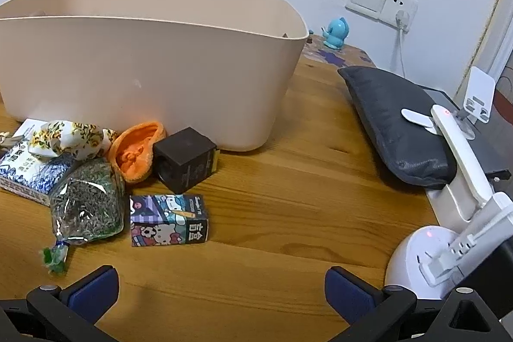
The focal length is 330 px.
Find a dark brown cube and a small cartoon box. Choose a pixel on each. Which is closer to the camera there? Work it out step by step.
Dark brown cube: at (187, 161), depth ≈ 23.3 cm
Small cartoon box: at (168, 221), depth ≈ 20.3 cm
Compare the depths: 20.3 < 23.3
Closer: small cartoon box
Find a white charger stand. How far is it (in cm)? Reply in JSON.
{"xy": [431, 258], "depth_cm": 20.3}
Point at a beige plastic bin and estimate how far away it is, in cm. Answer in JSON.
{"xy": [142, 72], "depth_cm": 22.4}
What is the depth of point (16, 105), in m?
0.257
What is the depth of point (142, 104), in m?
0.246
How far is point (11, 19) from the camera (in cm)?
18.7
